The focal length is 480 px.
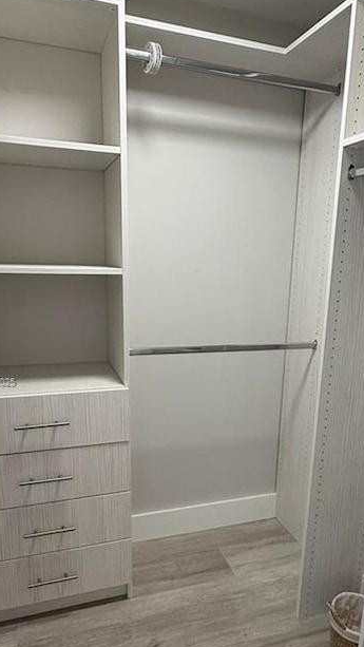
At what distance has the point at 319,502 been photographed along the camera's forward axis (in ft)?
5.87

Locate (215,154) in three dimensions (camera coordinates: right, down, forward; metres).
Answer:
(0.16, -0.75, 2.29)

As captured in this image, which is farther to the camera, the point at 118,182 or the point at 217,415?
the point at 217,415

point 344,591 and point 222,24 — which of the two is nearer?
point 344,591

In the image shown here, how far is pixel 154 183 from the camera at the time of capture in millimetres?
2228

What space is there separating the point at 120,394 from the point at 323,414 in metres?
0.78

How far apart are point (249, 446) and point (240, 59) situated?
1.80 m

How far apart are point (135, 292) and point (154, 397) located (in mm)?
515

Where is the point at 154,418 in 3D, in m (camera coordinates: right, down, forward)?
(-0.13, 0.49, 2.36)

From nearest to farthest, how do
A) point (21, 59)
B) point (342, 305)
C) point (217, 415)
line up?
point (342, 305)
point (21, 59)
point (217, 415)

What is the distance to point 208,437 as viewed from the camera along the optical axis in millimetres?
2464

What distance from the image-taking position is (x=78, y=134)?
7.00 ft

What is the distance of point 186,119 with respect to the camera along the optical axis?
2.23 meters

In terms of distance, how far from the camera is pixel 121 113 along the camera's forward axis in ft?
5.84

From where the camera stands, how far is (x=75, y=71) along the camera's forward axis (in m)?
2.11

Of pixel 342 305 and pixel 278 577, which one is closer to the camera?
pixel 342 305

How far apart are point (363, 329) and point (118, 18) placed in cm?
136

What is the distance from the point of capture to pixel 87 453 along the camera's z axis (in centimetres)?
185

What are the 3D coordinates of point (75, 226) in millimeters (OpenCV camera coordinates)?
(-448, -394, 2160)

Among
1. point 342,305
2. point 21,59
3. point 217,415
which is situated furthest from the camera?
point 217,415

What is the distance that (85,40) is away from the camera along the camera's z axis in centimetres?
201

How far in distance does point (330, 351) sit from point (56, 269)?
1034 millimetres

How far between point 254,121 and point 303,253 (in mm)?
637
